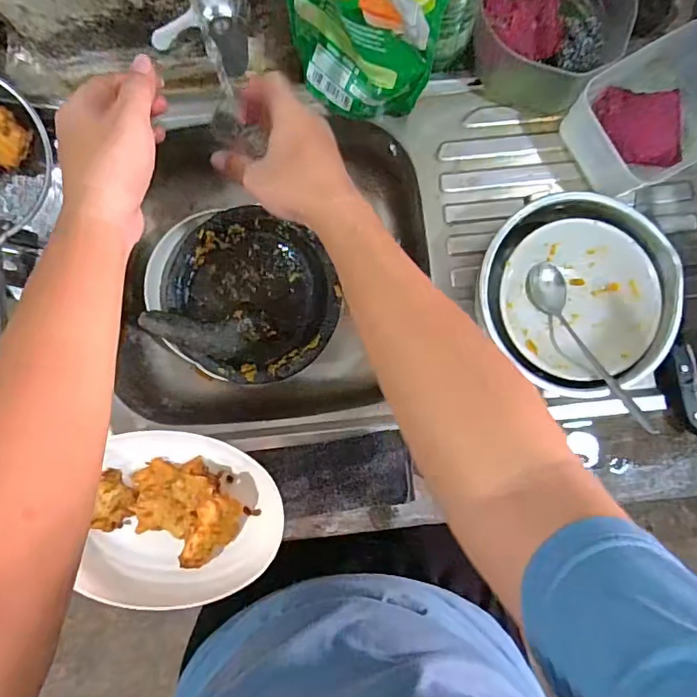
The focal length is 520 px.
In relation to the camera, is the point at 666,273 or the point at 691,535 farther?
the point at 691,535

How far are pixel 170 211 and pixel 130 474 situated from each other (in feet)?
1.131

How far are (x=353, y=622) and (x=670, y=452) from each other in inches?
15.24

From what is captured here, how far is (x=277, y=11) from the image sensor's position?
1.852ft

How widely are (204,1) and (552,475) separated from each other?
391 millimetres

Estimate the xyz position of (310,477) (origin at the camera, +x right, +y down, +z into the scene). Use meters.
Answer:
(-0.039, 0.130, 0.530)

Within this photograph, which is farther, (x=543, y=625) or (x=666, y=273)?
(x=666, y=273)

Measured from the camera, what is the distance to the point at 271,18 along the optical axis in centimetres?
56.7

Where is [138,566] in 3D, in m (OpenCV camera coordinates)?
(-0.203, 0.209, 0.507)

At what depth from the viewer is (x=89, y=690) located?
4.306ft

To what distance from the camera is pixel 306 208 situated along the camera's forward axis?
366 mm

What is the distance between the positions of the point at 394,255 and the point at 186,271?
327 millimetres

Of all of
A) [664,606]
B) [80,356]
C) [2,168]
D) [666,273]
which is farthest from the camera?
[2,168]

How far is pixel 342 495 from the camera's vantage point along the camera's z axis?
0.535m

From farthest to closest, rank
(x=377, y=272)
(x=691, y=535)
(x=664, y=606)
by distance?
1. (x=691, y=535)
2. (x=377, y=272)
3. (x=664, y=606)

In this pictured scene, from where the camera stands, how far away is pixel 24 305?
293 millimetres

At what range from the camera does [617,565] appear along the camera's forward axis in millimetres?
235

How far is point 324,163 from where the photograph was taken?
36.2 cm

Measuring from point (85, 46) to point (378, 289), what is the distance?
0.443 meters

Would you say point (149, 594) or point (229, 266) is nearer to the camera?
point (149, 594)

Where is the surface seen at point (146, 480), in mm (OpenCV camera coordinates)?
(-201, 131, 521)

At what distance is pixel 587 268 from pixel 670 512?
3.712 ft

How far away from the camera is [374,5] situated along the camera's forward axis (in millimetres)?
433
